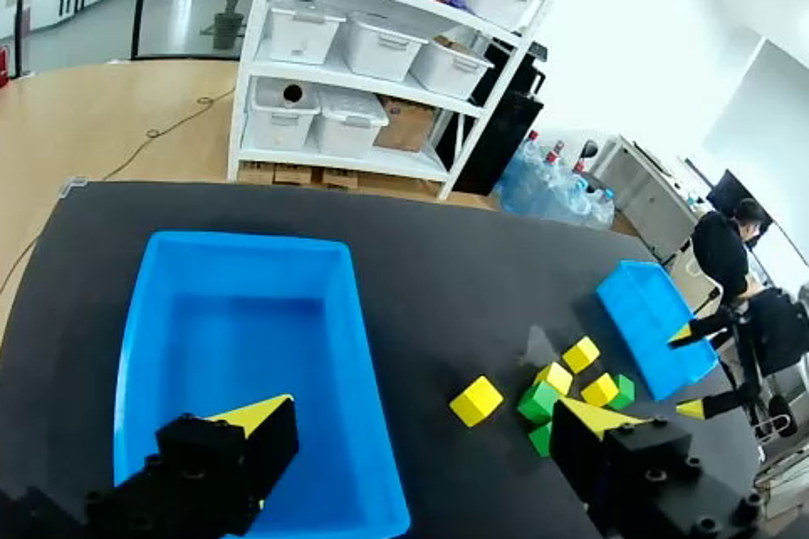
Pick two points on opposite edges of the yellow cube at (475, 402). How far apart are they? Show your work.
Real size ≈ 4.2 cm
Endpoints: (459, 418), (494, 386)
Apparent size = √((494 - 459)² + (418 - 386)²) = 47 px
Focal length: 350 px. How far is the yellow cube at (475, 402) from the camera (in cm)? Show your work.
Depth = focal length × real size / apparent size = 350 × 4.2 / 47 = 31.3 cm
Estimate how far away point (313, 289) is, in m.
0.31
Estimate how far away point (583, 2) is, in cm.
150.9
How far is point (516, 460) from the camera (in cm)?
29.4
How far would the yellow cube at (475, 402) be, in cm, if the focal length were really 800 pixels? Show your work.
Depth = focal length × real size / apparent size = 800 × 4.2 / 47 = 71.5 cm
